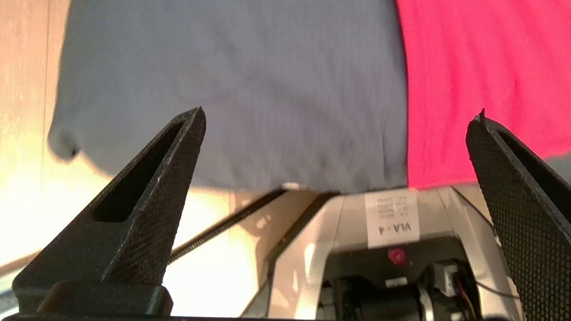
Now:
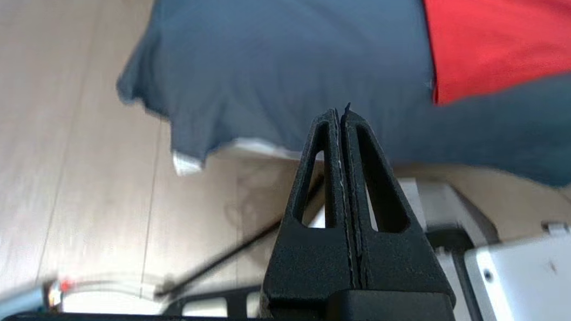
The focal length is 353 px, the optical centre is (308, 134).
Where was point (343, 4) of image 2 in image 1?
[324, 86]
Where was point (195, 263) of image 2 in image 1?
[188, 233]
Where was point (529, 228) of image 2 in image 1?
hidden
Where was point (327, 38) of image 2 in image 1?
[300, 132]
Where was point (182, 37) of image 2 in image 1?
[100, 138]
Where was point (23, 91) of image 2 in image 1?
out of view
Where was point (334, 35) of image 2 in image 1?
[310, 128]
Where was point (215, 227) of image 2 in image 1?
[206, 198]
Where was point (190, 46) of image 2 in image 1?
[114, 148]
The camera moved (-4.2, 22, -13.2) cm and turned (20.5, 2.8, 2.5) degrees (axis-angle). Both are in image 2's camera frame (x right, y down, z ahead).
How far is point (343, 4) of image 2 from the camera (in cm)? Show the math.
Same point in image 1: (324, 86)
Lens distortion: small
Without the rotation = (324, 86) rotated by (-20.5, -2.8, -2.5) degrees = (307, 214)
Shift in y = 214 - 4 = 210 px
Pixels from centre = 214 - 134 = 80 px
Depth = (focal length * move down - pixels from centre * move ahead) / shift = (353 * 22 - 80 * (-13.2)) / 210 = (7766 - (-1056)) / 210 = 8822 / 210 = 42.0 cm
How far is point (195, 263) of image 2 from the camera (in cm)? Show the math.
Same point in image 1: (188, 233)
Lens distortion: small
Without the rotation = (188, 233) rotated by (-20.5, -2.8, -2.5) degrees = (151, 403)
Shift in y = 403 - 263 = 140 px
Pixels from centre = 403 - 134 = 269 px
Depth = (focal length * move down - pixels from centre * move ahead) / shift = (353 * 22 - 269 * (-13.2)) / 140 = (7766 - (-3550.8)) / 140 = 11316.8 / 140 = 80.8 cm
